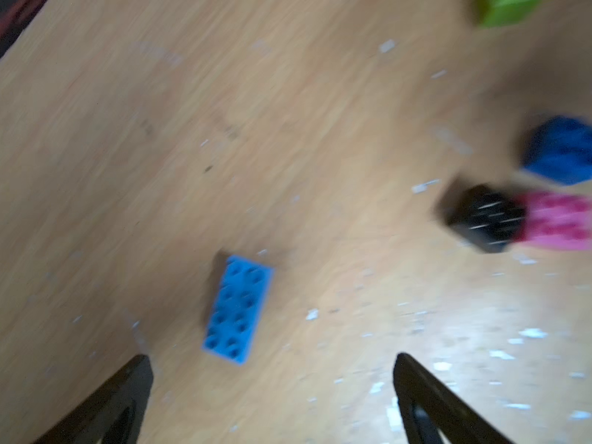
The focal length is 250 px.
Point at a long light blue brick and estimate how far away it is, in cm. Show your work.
Pixel: (238, 309)
Opposite edges: (212, 302), (260, 316)
Size in the image = √((260 - 212)² + (316 - 302)²) = 50 px
Actual size ≈ 3.4 cm
Depth = focal length · actual size / size in the image = 250 · 3.4 / 50 = 17.0 cm
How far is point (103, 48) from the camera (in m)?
0.23
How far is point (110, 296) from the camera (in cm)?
19.9
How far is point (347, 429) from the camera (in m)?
0.17
